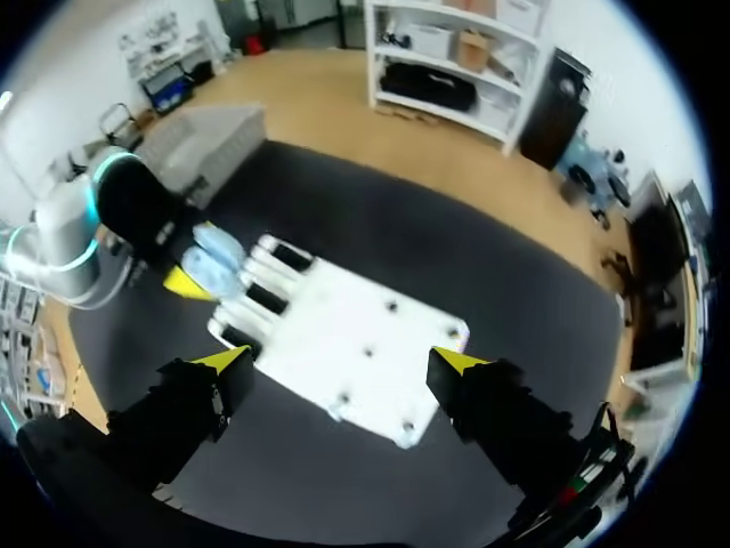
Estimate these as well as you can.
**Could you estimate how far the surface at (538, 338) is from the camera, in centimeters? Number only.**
24.8

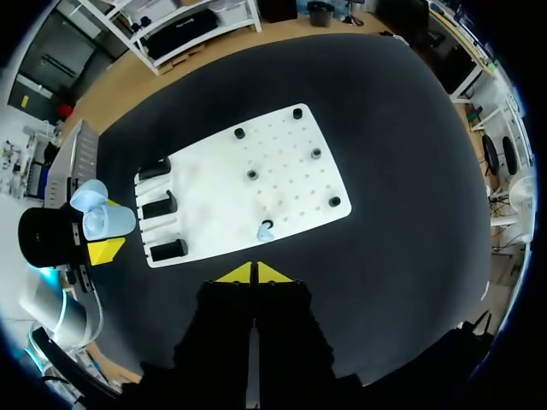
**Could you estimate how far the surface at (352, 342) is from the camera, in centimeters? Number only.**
17.0

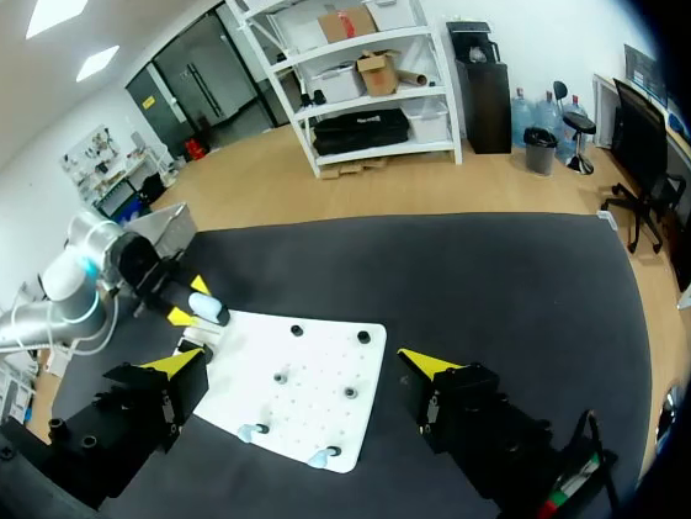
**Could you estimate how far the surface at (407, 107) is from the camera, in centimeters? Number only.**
171.3

